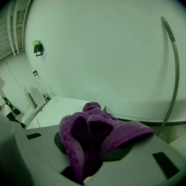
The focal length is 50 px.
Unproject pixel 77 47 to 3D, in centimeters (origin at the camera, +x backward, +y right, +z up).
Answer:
(-29.6, -10.6, 30.6)

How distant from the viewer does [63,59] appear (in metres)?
0.412

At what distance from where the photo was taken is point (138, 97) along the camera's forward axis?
30.5 centimetres

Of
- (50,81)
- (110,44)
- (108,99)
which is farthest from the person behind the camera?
(50,81)

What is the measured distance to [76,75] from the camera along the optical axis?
457 mm

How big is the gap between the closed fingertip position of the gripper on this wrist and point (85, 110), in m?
0.023

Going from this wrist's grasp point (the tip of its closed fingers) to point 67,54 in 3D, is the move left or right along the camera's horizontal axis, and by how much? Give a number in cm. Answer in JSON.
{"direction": "left", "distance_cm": 19.9}

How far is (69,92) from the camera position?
2.366 feet

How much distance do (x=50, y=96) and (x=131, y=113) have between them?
6.882ft

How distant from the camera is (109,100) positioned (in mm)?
450

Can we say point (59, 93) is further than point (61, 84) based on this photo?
Yes

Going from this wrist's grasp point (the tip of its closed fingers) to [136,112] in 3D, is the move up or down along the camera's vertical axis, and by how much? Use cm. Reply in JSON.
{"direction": "down", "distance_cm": 11.5}

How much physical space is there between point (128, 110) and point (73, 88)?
60.1cm

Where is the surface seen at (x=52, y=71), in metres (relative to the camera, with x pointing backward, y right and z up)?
(-0.619, -0.546, 0.287)

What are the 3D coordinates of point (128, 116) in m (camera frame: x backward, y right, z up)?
(-0.448, 0.344, -0.229)

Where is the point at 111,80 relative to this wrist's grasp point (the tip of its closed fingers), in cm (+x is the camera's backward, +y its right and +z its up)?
(-22.9, 12.5, 13.6)

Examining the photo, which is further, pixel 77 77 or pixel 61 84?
pixel 61 84

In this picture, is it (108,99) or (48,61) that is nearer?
(108,99)

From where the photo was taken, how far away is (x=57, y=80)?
684 mm

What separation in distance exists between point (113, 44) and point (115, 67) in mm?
123

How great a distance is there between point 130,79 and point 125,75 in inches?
1.38

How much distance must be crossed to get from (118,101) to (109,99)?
0.079 m

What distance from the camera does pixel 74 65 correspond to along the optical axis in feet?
1.319

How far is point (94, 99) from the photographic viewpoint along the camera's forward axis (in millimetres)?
549

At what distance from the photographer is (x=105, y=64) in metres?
0.293

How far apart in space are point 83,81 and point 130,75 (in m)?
0.348

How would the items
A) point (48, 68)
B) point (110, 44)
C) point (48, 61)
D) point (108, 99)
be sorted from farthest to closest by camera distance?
point (48, 68) > point (48, 61) > point (108, 99) > point (110, 44)
